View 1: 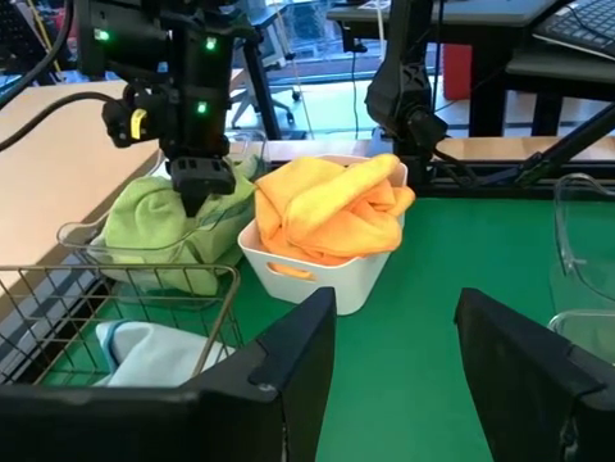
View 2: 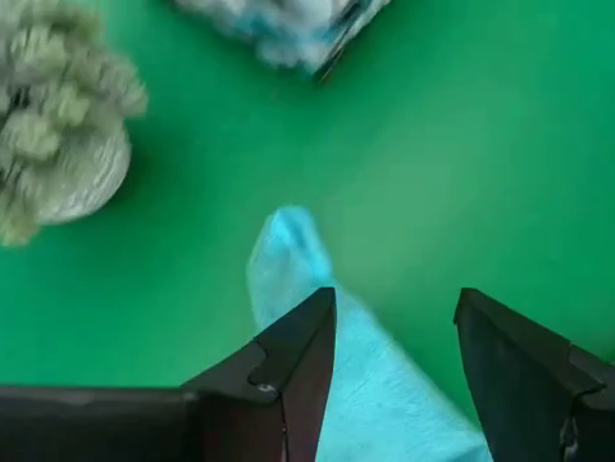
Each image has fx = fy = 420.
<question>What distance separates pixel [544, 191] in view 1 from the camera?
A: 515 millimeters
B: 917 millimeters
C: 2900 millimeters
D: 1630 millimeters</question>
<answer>A: 515 millimeters</answer>
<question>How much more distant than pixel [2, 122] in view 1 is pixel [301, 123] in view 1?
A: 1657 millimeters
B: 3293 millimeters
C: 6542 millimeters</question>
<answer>A: 1657 millimeters</answer>
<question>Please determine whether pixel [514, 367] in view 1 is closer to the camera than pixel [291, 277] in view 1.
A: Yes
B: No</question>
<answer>A: Yes</answer>
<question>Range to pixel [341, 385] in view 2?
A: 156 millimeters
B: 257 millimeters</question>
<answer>B: 257 millimeters</answer>
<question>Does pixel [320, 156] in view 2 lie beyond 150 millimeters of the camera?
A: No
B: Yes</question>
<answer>B: Yes</answer>
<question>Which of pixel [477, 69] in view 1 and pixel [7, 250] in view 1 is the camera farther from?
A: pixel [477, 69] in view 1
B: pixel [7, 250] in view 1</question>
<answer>A: pixel [477, 69] in view 1</answer>
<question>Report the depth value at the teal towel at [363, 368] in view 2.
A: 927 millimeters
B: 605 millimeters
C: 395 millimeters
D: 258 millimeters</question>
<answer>D: 258 millimeters</answer>
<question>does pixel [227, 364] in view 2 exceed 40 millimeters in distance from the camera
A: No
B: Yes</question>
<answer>B: Yes</answer>
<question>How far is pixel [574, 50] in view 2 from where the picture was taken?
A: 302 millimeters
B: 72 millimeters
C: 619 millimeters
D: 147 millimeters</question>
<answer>A: 302 millimeters</answer>
